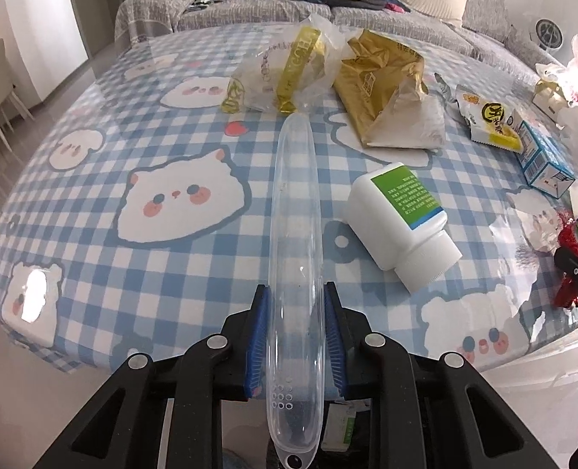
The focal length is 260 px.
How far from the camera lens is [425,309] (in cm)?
13.8

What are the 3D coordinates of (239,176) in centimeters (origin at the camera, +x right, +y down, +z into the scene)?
(-3.6, -4.3, 18.7)

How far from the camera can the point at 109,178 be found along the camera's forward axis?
0.623 feet

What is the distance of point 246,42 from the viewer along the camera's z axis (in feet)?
1.117

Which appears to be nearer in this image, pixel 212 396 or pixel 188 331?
pixel 212 396

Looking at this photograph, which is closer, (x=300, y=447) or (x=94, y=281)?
(x=300, y=447)

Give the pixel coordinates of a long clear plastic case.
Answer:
(295, 215)

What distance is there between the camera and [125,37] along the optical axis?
69.9 centimetres

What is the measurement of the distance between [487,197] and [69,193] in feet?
1.269

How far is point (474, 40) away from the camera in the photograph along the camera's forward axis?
2.548 feet

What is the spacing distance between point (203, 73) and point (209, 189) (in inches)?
8.33

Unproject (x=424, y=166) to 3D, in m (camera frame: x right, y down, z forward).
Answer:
(0.115, -0.058, 0.197)

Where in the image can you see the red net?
(570, 245)

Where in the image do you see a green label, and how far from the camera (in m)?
[409,192], 0.128 m

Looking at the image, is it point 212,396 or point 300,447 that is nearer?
point 212,396

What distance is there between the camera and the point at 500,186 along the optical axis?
192mm

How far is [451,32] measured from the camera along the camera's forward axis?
29.77 inches

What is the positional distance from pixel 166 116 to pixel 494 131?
0.362 metres

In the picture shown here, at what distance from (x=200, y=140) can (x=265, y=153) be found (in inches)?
2.45

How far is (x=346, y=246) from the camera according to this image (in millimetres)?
159
